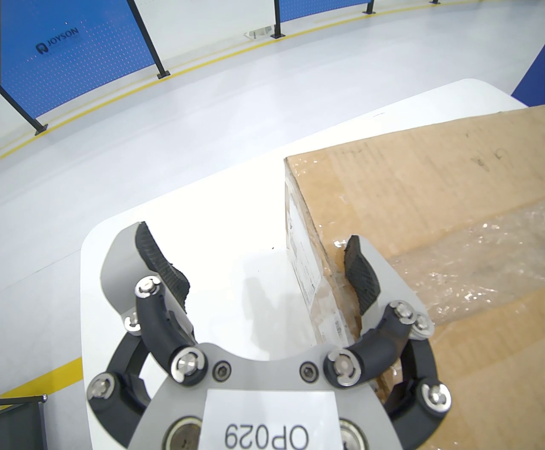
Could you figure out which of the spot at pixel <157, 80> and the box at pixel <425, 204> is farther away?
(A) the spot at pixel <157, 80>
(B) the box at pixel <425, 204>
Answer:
A
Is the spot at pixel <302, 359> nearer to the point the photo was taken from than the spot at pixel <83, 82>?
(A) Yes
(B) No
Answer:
A
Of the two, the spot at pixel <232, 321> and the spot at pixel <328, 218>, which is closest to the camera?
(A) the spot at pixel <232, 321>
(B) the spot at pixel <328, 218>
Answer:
B
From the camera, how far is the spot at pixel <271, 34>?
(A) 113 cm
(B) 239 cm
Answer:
B
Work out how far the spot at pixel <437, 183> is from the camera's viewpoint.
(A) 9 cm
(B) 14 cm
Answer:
B
